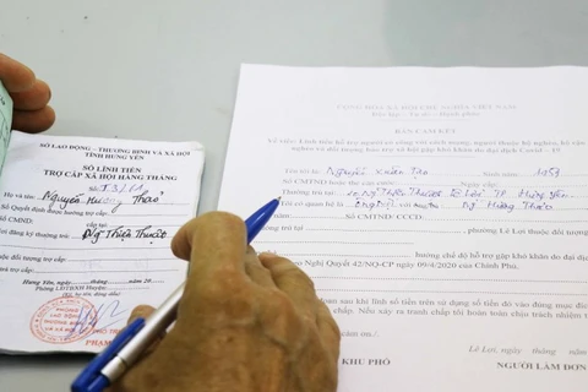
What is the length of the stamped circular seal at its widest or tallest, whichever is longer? 3.3 centimetres
